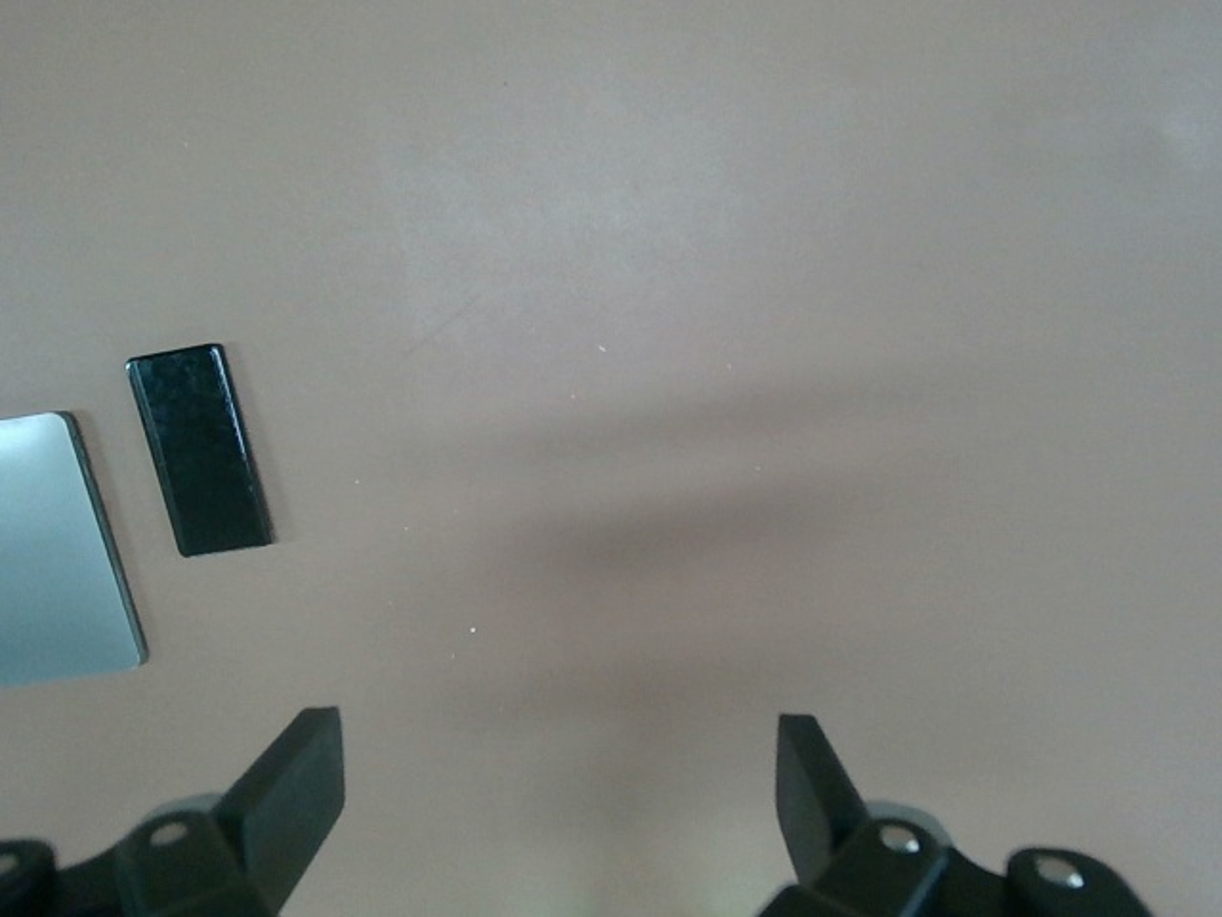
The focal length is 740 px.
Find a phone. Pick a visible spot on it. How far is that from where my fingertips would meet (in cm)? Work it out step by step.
Where the fingertips would meet: pixel (567, 730), depth ≈ 16.4 cm
Phone: pixel (184, 386), depth ≈ 55.5 cm
Ahead = object depth − fingertip depth = 55.5 − 16.4 = 39.1 cm
Right of the fingertips ≈ -31.6 cm
Down from the fingertips ≈ -11.6 cm
Distance = √(ahead² + right² + down²) = √(39.1² + (-31.6)² + (-11.6)²) = 51.6 cm
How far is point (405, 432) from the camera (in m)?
0.56
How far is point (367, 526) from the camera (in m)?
0.58
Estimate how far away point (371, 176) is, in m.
0.52
